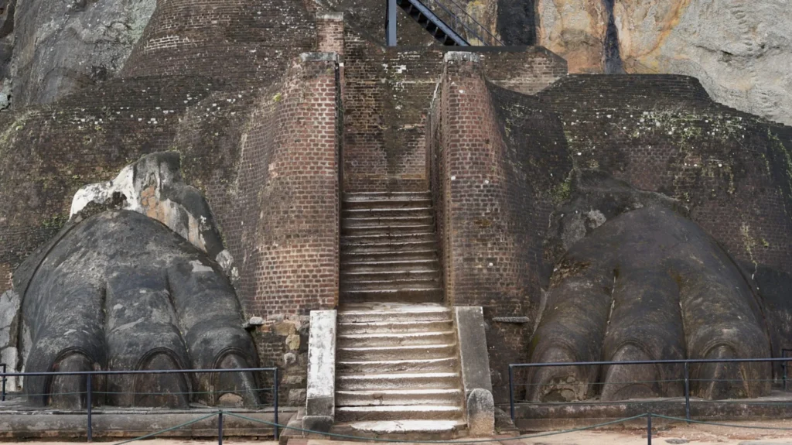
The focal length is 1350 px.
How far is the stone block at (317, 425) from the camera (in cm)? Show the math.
Edges: (302, 424), (333, 424)
Real span ~ 38.0 cm
Span in the image = 333 - 302 = 31 px
Depth = focal length * real span / span in the image = 1350 * 38.0 / 31 = 1654.8 cm
